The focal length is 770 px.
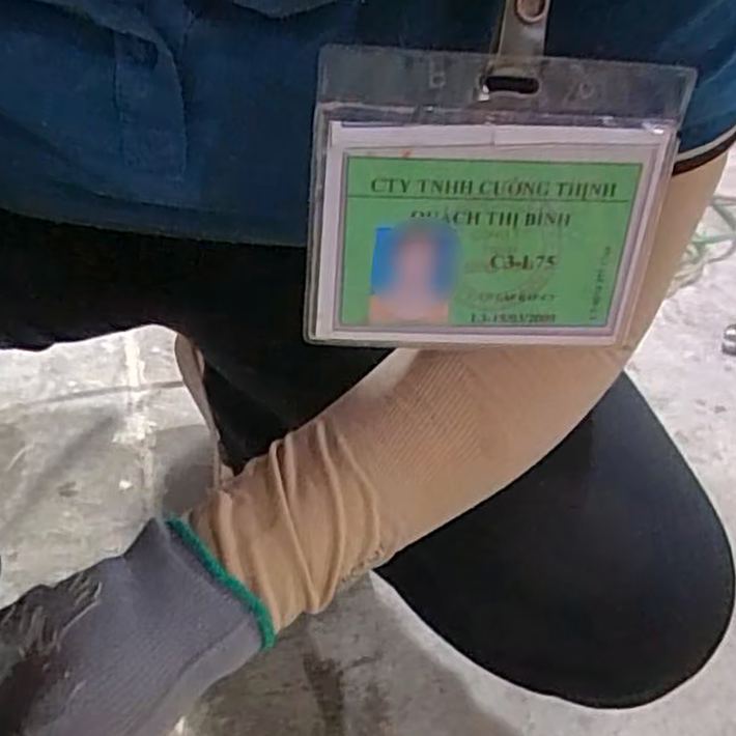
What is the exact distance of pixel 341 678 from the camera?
511 mm

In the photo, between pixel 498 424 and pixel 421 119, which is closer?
pixel 421 119

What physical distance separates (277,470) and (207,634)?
6.5cm

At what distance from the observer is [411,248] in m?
0.220

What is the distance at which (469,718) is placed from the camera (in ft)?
1.616

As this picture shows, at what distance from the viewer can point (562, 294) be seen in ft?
0.765

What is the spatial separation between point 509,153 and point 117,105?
4.49 inches

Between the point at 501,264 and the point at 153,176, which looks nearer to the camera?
the point at 501,264

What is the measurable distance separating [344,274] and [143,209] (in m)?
0.089

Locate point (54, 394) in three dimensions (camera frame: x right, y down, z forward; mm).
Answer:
(-307, 26, 750)

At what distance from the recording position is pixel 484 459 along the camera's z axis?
0.303 metres

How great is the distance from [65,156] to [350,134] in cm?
9.7

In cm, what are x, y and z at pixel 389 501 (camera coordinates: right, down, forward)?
(0.8, 5.0, 28.8)

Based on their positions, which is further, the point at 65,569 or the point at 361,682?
the point at 65,569

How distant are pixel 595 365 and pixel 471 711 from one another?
29.0 cm

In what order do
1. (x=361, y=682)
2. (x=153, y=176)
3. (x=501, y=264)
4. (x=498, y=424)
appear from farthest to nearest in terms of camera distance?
(x=361, y=682) > (x=498, y=424) > (x=153, y=176) > (x=501, y=264)

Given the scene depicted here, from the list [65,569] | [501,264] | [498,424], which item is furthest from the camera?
[65,569]

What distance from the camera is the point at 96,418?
28.36 inches

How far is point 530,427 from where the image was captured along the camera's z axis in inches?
12.21

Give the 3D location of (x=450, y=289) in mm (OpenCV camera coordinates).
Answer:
(24, -23, 224)

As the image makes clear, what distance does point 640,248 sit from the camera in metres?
0.233

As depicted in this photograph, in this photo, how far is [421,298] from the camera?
0.226 metres

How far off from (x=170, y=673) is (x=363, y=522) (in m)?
0.083
